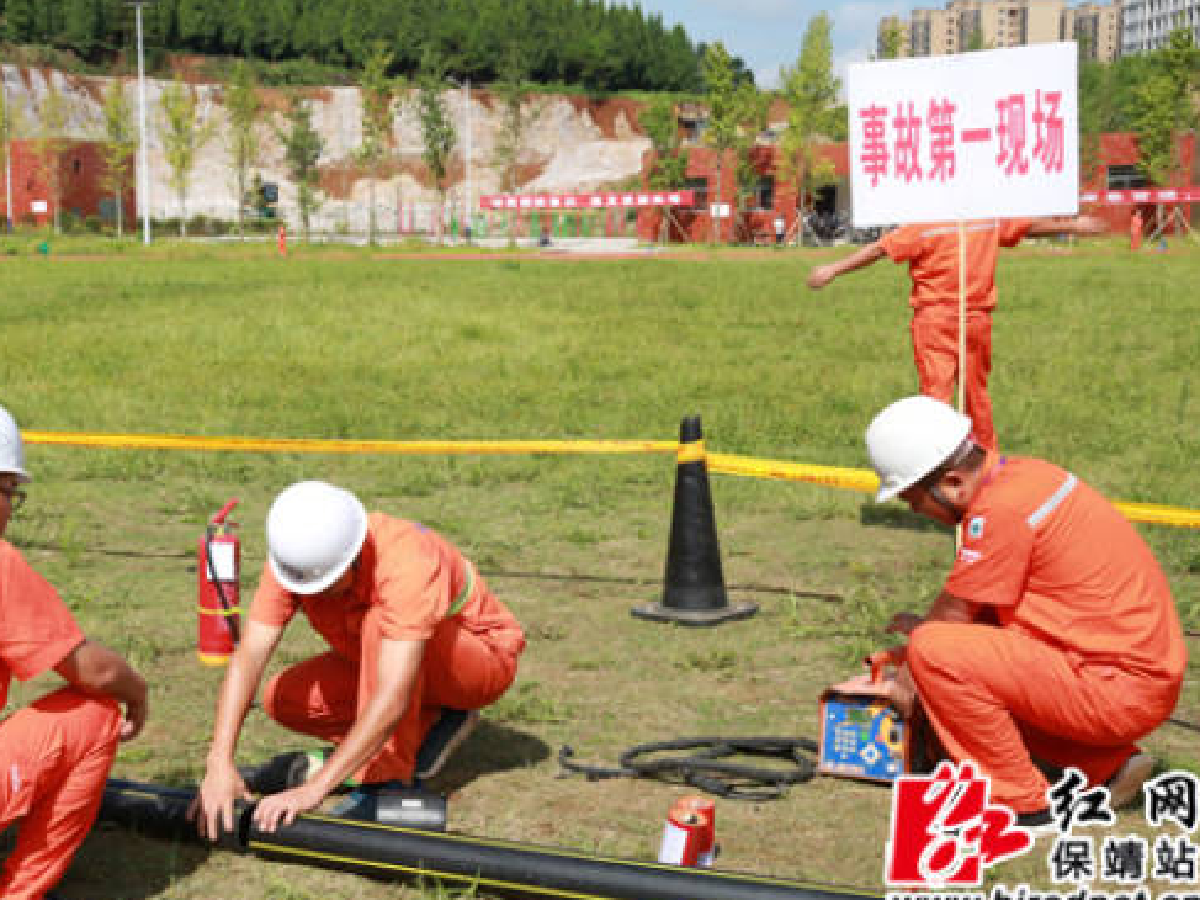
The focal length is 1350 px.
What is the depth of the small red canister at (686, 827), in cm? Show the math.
Edges: (688, 795), (688, 867)
True size ≈ 19.9 cm
Apparent size = 867 − 795 = 72 px
Distance from the camera = focal length × true size ÷ apparent size = 1350 × 19.9 ÷ 72 = 373.1 cm
